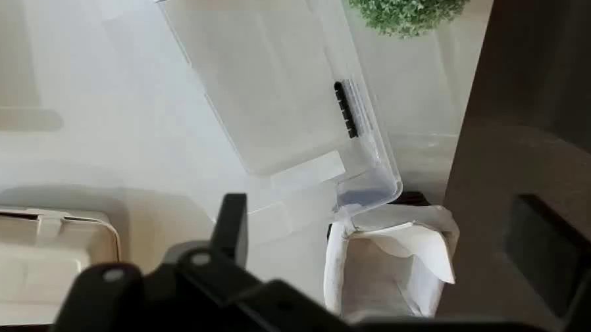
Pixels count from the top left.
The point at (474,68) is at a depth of 22.1 inches.
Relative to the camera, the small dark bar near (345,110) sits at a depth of 22.2 inches.
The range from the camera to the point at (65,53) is 20.2 inches.
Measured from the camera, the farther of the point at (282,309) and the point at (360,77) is the point at (360,77).
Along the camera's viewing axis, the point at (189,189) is 24.2 inches out.
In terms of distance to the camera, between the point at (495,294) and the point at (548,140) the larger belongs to the point at (495,294).
